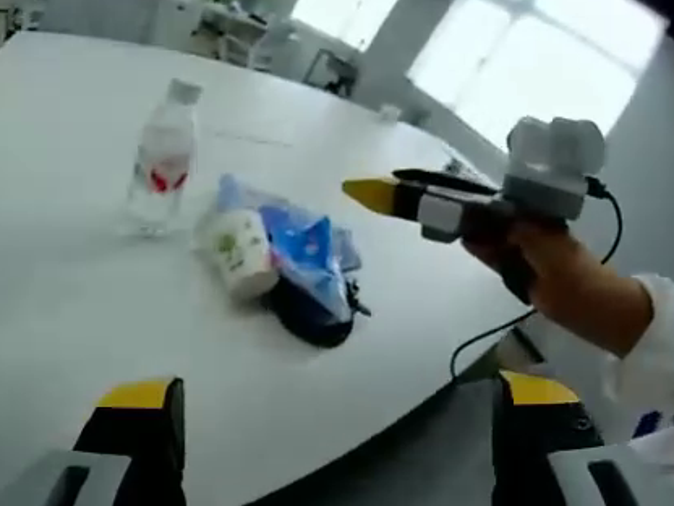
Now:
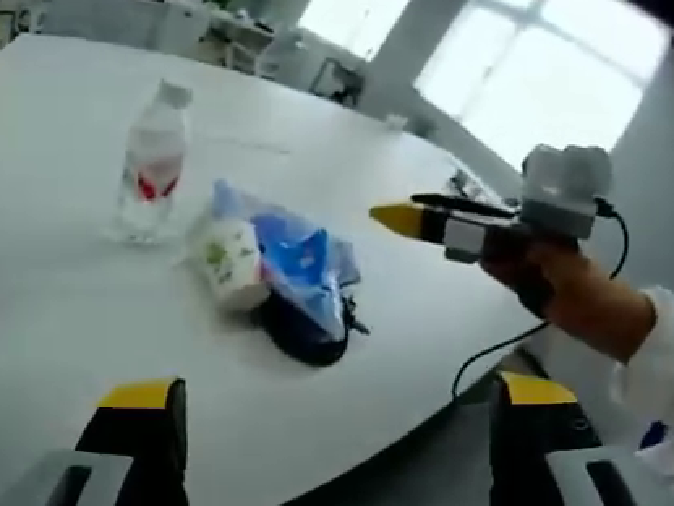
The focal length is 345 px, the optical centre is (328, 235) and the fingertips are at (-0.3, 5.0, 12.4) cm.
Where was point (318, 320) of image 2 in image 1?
[325, 303]
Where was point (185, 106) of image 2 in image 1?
[194, 103]
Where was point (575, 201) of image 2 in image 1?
[563, 179]
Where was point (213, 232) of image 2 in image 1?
[223, 223]
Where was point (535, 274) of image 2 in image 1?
[516, 256]
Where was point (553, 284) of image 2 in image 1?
[534, 267]
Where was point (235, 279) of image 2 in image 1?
[246, 267]
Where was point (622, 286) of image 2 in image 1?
[615, 271]
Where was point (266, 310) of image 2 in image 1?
[275, 295]
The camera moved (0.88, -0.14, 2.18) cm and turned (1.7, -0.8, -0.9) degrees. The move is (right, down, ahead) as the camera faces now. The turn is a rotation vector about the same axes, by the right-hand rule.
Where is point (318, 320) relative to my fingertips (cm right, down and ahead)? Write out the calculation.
In image 1: (325, 303)
Lens distortion: too large to triangulate
Estimated depth ≈ 33.1 cm
Right of the camera ≈ -1.0 cm
Down from the camera ≈ 8.3 cm
From the fingertips = (right, down, depth) - fingertips = (-1.0, 8.3, 33.1) - (-0.3, 5.0, 12.4) = (-0.7, 3.3, 20.7) cm
Between the fingers? no
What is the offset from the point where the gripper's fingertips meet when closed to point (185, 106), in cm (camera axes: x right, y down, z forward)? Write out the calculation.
In image 1: (194, 103)
Lens distortion: too large to triangulate
Estimated depth ≈ 27.8 cm
Right of the camera ≈ -13.0 cm
Down from the camera ≈ -11.8 cm
From the fingertips = (right, down, depth) - fingertips = (-13.0, -11.8, 27.8) - (-0.3, 5.0, 12.4) = (-12.7, -16.8, 15.4) cm
Between the fingers? no
